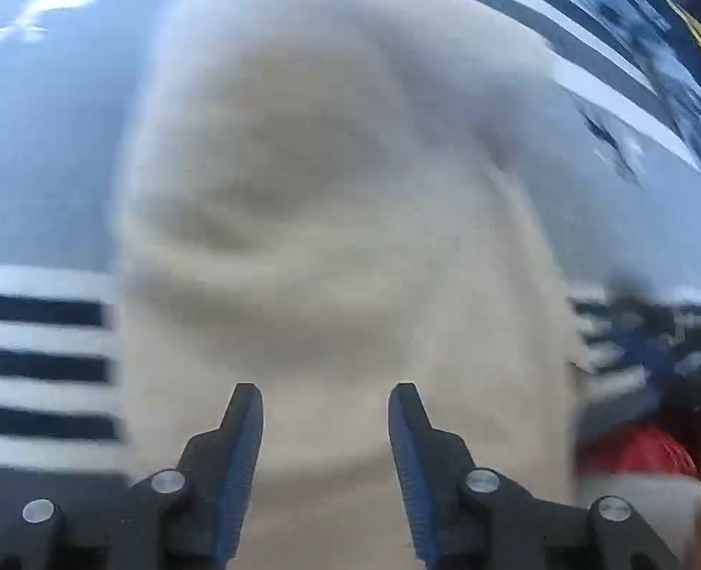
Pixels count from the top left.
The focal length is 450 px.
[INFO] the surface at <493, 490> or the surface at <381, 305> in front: surface at <493, 490>
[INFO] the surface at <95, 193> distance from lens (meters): 0.19
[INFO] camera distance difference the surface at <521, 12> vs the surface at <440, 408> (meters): 0.27
